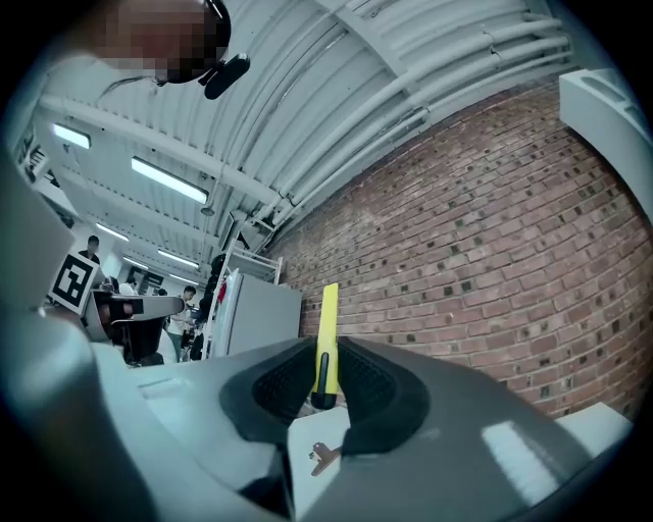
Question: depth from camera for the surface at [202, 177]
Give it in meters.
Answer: About 1.684 m.

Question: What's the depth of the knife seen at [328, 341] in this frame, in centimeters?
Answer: About 10.7 cm.

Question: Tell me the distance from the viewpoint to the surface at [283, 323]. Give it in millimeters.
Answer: About 1035 mm.

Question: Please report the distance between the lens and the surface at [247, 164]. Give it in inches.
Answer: About 64.2 in.

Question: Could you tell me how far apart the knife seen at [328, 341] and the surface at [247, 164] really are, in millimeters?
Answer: About 2219 mm.

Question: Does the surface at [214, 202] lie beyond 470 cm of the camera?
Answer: No.

